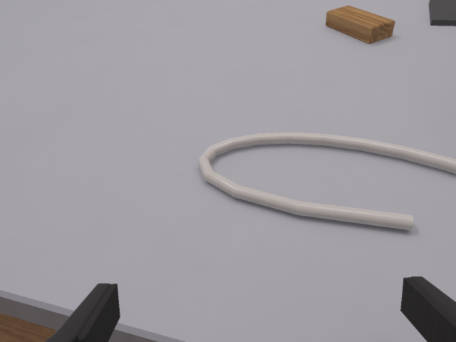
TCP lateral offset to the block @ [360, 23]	11 centimeters to the right
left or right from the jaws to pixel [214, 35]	Left
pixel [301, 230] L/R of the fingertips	Right
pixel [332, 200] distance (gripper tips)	8 centimeters
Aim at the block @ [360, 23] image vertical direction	Up
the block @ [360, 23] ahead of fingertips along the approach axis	22 centimeters
